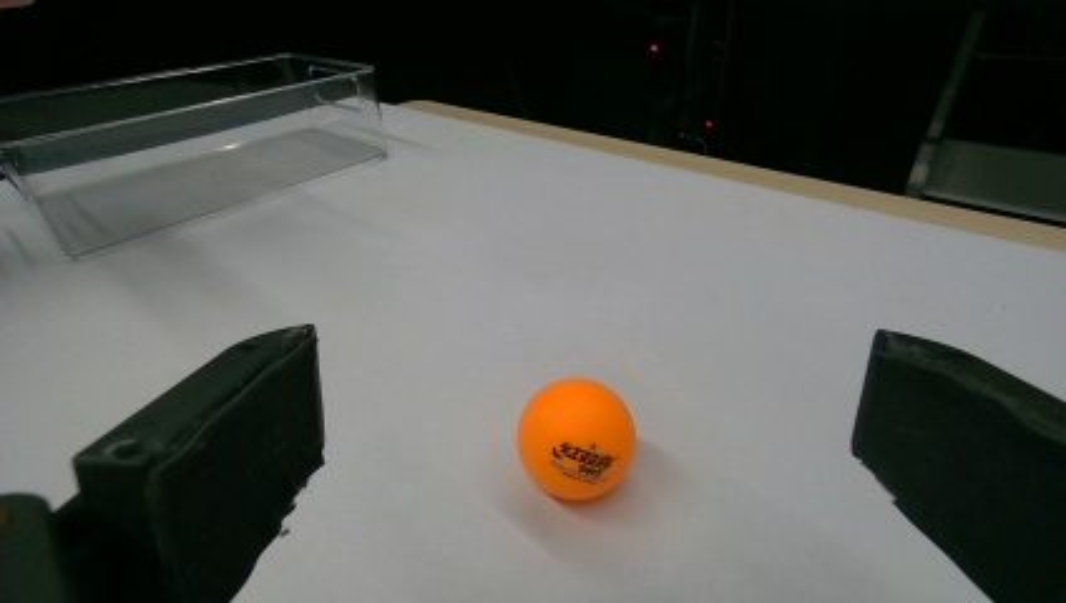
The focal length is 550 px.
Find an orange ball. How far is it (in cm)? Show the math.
Position in the image: (574, 440)
Edge pixels: (578, 378), (578, 501)
Apparent span = 501 - 378 = 123 px
Actual span ~ 3.9 cm
Distance = focal length * actual span / apparent span = 550 * 3.9 / 123 = 17.4 cm
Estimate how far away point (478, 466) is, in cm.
20.6
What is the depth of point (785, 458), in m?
0.204
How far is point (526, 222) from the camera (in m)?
0.378
